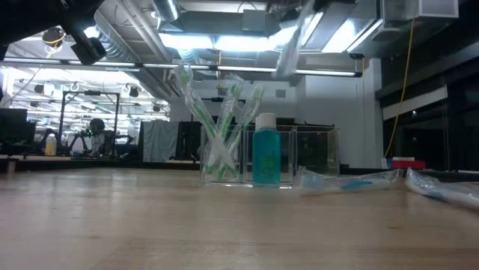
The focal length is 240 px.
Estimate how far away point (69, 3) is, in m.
0.390
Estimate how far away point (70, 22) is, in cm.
33.9
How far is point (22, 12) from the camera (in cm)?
33.1
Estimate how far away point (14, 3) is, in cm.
32.6
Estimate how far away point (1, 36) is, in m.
0.352
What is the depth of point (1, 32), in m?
0.347
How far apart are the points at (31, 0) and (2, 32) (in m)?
0.074
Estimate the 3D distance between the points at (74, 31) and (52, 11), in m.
0.041
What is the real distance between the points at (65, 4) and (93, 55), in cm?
7.5
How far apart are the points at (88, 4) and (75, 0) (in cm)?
9.5
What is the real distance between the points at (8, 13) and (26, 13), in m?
0.023
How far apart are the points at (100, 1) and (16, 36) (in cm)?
13.6
